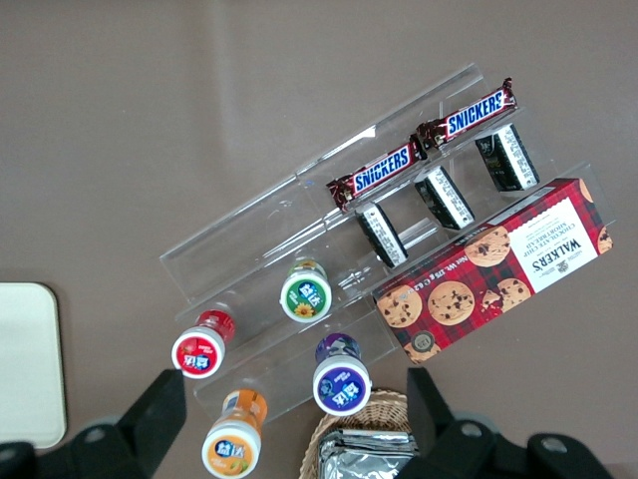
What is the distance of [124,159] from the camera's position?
22.39 inches

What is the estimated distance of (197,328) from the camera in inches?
17.06

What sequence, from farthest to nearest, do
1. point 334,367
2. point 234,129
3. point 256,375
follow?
point 234,129 → point 256,375 → point 334,367

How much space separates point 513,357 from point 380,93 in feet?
1.471

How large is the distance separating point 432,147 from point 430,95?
0.133 m

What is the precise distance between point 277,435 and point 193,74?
55.6 cm

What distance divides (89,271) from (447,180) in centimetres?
51.9

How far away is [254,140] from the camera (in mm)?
570

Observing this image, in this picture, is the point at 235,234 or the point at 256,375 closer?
the point at 256,375

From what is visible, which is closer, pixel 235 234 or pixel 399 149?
pixel 399 149

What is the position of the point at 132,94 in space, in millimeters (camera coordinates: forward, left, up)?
(560, 271, 200)

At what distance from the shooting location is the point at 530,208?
0.418 m

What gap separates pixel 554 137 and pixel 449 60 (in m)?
0.191

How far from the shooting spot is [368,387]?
0.381 meters

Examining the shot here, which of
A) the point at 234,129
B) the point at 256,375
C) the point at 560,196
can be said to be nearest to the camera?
the point at 560,196

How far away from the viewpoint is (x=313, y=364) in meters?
0.537

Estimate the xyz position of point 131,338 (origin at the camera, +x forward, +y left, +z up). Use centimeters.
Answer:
(60.6, 29.5, -15.6)

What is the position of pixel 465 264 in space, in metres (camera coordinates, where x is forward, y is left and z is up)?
(0.422, -0.149, -0.030)

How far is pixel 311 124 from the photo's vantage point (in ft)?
1.865

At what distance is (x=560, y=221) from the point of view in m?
0.413

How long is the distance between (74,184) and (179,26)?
268 millimetres

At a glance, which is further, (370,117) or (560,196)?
(370,117)

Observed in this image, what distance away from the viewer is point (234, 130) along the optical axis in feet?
1.863
